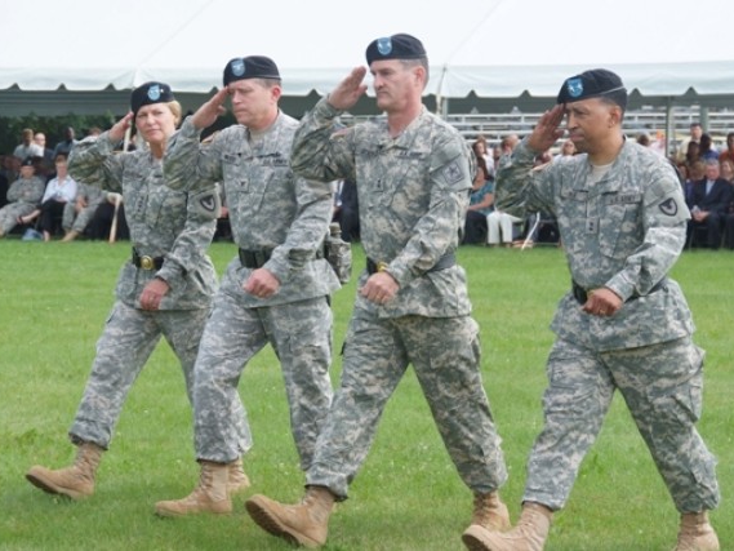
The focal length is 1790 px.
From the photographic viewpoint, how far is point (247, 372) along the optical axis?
13.8 m

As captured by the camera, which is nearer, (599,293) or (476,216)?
(599,293)

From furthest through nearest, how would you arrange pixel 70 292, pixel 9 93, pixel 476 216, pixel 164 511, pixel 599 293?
pixel 9 93 → pixel 476 216 → pixel 70 292 → pixel 164 511 → pixel 599 293

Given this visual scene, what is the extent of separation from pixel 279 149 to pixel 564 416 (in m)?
2.06

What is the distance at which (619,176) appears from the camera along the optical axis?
24.0 feet

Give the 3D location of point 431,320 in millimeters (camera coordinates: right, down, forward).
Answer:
(279, 195, 7723)

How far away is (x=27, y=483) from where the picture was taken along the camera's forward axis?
9.45 meters

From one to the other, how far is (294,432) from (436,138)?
5.49 ft

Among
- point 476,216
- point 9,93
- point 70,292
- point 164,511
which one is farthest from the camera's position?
point 9,93

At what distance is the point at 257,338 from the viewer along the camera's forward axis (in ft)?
28.2

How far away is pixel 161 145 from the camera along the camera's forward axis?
9.12 metres

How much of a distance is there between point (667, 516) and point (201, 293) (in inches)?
101

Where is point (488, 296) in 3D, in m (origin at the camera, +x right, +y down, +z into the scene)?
(1.33, 0.23, 19.59)

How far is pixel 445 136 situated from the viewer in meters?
7.67

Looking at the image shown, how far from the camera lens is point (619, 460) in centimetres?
1005

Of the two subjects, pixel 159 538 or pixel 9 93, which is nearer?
pixel 159 538

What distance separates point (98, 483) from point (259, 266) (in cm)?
176

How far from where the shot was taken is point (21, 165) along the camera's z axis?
108 ft

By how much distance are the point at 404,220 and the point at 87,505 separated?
2.35 metres

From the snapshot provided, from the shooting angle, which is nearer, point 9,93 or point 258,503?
point 258,503

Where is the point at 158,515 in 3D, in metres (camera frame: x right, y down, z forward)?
(-1.00, 1.14, 8.52)

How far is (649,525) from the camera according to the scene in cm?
835

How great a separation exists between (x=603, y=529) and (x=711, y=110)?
38252 mm
